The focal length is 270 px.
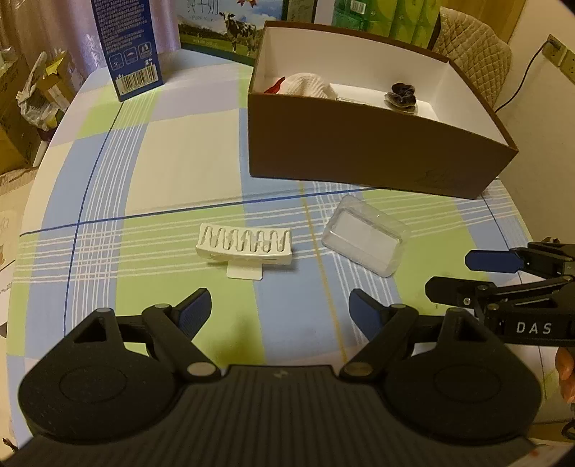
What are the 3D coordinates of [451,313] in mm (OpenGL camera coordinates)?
(64, -32, -82)

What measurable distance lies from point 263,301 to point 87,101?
51.2cm

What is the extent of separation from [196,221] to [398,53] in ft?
1.40

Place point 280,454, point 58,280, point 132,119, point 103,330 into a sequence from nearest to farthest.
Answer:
1. point 280,454
2. point 103,330
3. point 58,280
4. point 132,119

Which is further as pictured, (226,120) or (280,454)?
(226,120)

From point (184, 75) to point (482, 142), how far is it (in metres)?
0.50

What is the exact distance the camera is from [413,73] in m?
0.39

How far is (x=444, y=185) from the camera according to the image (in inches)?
12.23

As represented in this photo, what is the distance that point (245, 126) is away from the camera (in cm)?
36.1

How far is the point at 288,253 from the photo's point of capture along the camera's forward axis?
0.739ft

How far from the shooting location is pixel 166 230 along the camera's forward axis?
27.5cm

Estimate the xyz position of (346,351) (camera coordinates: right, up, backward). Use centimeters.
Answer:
(6.1, -11.6, -22.7)

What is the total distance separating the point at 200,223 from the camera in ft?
0.93

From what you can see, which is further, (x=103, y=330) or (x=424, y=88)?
(x=424, y=88)

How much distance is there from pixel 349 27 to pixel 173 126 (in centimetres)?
36.4

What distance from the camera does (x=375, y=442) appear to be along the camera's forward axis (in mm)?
36

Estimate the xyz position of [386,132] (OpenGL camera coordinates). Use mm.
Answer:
(106, 96, -244)

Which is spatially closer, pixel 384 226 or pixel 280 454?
pixel 280 454

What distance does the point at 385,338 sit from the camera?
75 millimetres

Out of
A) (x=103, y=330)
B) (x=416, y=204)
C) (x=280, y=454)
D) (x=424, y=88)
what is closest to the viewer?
(x=280, y=454)

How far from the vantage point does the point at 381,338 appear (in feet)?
0.24

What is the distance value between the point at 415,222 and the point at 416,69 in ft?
1.00

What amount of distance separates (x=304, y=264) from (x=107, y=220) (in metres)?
0.24
